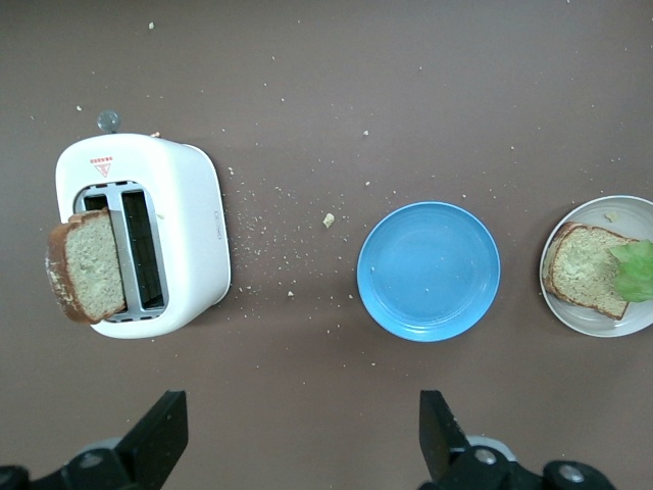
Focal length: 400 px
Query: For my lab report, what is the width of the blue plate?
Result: 19.7 cm
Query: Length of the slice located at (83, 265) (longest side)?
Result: 10.3 cm
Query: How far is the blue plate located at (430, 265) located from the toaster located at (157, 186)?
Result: 36.7 cm
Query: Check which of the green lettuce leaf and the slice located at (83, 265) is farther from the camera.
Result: The green lettuce leaf
